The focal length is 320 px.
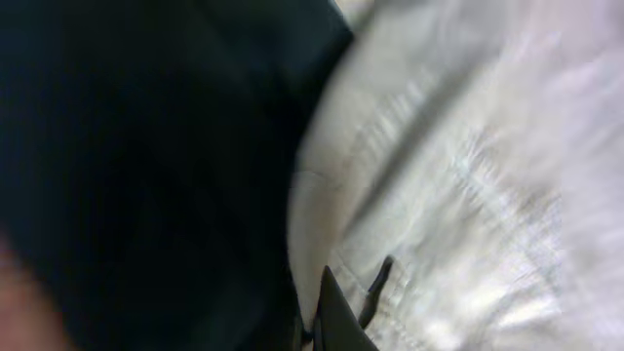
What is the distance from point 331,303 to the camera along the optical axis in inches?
2.80

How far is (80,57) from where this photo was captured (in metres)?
0.105

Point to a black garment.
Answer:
[136, 167]

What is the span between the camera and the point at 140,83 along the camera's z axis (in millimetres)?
112

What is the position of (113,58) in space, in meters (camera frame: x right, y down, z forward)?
(-0.068, -0.040, 0.109)

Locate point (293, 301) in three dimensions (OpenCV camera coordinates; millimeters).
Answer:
(-4, 29, 73)

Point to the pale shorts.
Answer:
(468, 167)

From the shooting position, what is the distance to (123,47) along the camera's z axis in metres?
0.110

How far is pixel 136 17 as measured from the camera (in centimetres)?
11.1

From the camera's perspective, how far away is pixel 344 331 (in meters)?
0.061

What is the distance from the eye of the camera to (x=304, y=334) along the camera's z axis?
0.205ft

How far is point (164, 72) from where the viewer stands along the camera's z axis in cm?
11.5
